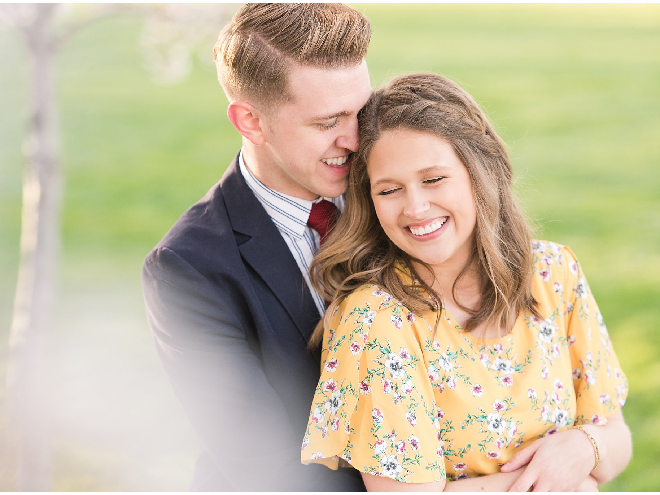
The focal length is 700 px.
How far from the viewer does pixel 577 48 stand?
1106cm

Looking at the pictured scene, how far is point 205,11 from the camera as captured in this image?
11.0 feet

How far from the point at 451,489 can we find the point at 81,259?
5123mm

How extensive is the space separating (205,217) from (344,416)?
83 cm

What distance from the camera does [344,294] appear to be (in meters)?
2.21

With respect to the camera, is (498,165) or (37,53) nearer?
(498,165)

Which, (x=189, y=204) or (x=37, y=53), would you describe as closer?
(x=37, y=53)

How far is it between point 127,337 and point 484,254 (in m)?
3.63

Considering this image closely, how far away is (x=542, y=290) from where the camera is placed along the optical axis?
2.27m

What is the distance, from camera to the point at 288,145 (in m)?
2.37

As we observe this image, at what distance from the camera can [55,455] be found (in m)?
4.21

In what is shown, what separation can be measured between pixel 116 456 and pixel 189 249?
2.45 meters

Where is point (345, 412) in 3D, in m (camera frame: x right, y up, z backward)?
(0.04, -0.46, -1.97)

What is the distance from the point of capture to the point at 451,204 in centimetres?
208

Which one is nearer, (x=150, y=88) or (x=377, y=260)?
(x=377, y=260)

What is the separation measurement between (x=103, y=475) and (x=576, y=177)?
18.1 ft

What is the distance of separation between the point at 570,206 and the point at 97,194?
4.86m

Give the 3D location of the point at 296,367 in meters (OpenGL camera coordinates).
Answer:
(-0.11, -0.39, -2.26)

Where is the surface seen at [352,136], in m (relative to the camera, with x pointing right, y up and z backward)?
(0.07, 0.36, -2.30)

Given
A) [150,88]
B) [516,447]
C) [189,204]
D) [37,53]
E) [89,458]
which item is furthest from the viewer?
[150,88]

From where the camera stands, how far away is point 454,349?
6.91ft

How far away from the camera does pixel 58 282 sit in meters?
6.06

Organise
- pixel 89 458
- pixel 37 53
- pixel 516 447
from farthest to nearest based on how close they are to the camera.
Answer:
1. pixel 89 458
2. pixel 37 53
3. pixel 516 447
